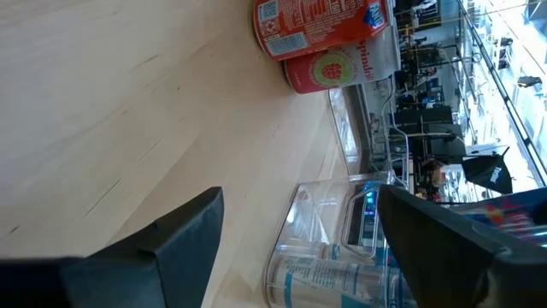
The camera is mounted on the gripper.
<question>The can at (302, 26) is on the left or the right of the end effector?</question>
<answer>right</answer>
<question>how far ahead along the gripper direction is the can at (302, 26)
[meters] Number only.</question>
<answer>0.176</answer>
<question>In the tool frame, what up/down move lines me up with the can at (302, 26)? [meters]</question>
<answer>up: 0.073</answer>
